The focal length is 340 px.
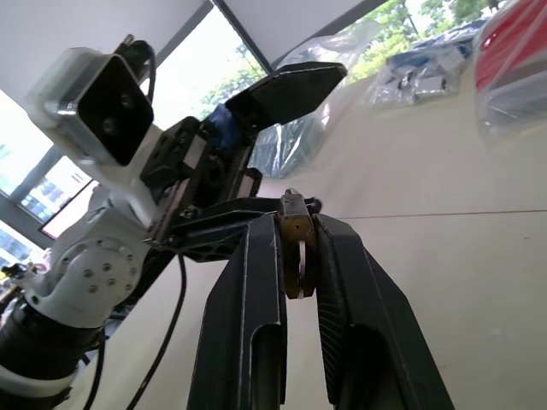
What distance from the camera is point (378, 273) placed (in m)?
0.070

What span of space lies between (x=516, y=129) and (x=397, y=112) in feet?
0.582

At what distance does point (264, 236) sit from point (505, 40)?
17.02 inches

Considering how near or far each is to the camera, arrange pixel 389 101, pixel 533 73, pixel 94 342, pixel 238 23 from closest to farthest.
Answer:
pixel 94 342 → pixel 533 73 → pixel 389 101 → pixel 238 23

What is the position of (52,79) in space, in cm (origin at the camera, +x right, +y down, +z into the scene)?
(-8.7, -5.1, 13.5)

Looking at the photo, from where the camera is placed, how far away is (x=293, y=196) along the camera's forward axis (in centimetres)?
10.8

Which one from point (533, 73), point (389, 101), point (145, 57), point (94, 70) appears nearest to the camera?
point (94, 70)

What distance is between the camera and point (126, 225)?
0.690 feet

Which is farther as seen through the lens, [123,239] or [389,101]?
[389,101]

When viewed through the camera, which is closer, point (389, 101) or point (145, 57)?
point (145, 57)

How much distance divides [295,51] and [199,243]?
571 mm

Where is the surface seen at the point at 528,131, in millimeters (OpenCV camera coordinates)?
(219, -62, 281)

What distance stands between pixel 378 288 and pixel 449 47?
534 mm

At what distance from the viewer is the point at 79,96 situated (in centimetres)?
13.1

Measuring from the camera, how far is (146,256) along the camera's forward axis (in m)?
0.233

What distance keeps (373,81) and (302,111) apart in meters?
0.447

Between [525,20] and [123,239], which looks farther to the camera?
[525,20]

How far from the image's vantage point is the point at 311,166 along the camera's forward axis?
1.693 ft

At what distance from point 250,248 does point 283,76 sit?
4.22 inches

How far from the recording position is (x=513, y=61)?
33.4 cm

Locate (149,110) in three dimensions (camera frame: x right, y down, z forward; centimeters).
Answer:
(-5.7, -4.5, 16.1)

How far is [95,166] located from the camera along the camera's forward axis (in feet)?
0.505

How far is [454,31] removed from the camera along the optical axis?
559 millimetres
